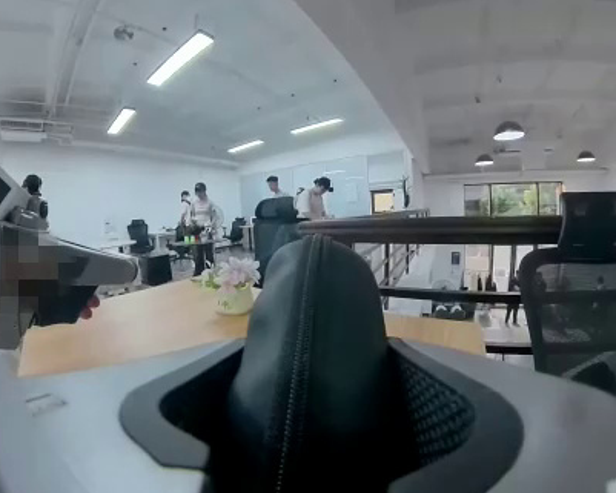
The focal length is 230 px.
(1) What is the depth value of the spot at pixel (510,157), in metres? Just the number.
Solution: 4.297
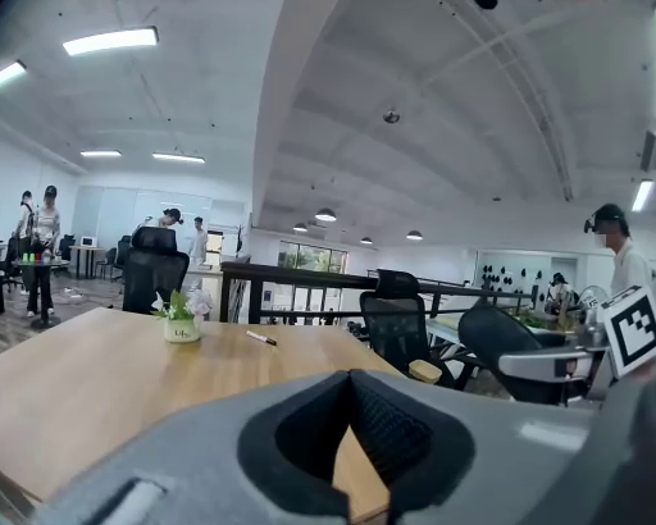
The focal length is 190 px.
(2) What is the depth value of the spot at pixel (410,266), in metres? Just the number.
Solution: 6.798
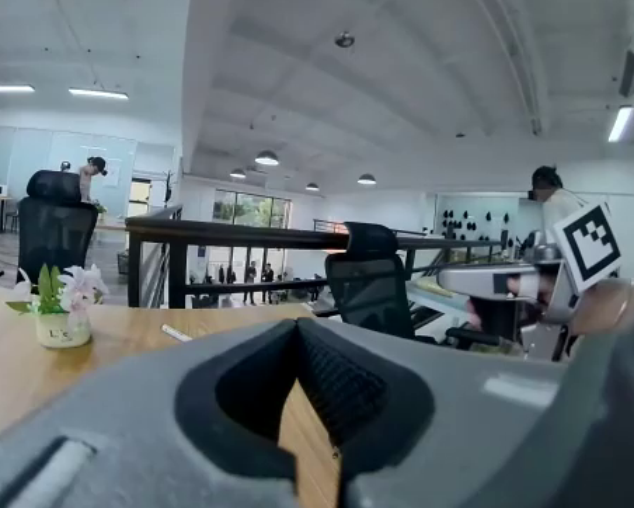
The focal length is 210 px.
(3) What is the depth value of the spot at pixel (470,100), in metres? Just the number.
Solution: 2.881
